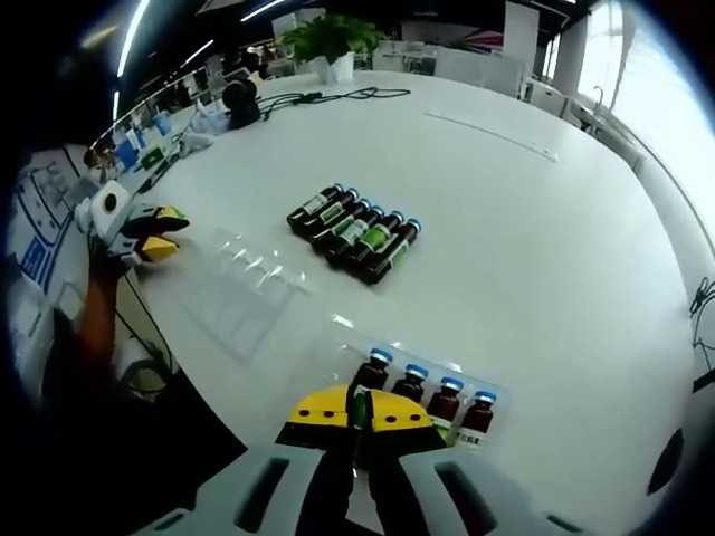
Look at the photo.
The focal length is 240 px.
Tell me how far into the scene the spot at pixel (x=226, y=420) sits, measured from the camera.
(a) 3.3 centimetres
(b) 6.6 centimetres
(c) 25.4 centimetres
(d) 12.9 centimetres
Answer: d
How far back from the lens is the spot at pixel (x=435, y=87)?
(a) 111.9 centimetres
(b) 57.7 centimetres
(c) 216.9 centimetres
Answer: b
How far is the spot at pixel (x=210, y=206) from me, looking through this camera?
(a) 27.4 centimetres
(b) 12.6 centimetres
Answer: a
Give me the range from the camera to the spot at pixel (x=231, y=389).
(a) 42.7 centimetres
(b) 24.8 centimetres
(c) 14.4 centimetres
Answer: c
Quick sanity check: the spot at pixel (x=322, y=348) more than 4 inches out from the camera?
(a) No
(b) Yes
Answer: b
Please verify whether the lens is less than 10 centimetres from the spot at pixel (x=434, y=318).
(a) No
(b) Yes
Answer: a
